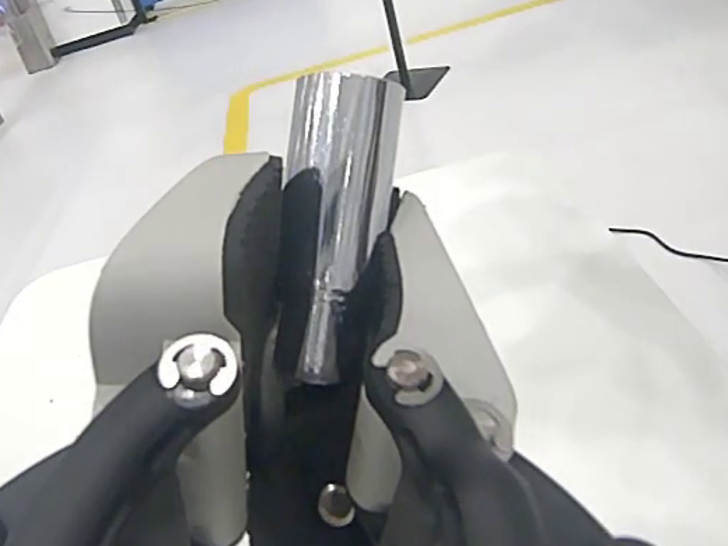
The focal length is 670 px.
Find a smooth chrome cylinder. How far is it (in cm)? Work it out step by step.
Pixel: (345, 119)
Opposite edges: (315, 384), (350, 75)
Apparent size = √((350 - 315)² + (384 - 75)²) = 311 px
True size ≈ 5.0 cm
Depth = focal length × true size / apparent size = 670 × 5.0 / 311 = 10.8 cm
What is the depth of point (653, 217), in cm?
155.5
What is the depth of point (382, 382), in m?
0.088
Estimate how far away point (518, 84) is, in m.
2.390
